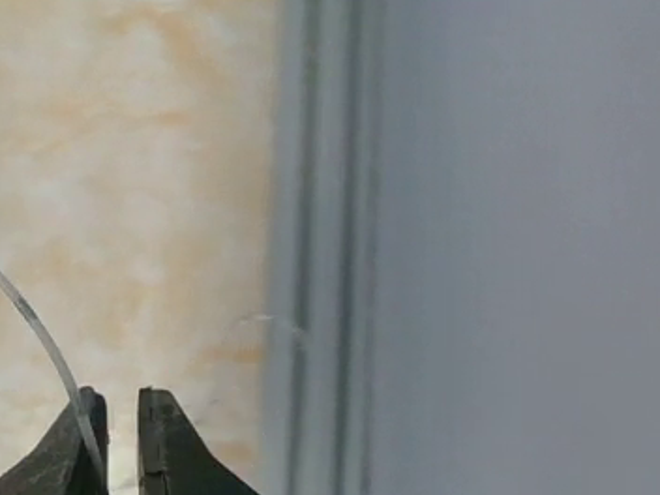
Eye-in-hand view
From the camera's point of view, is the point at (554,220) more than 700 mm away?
No

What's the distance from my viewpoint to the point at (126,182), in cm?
42.2 cm

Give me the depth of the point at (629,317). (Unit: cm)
32.4 cm

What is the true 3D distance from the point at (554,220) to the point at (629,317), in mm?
60 mm

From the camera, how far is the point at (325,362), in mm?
470 mm

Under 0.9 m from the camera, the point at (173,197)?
Yes

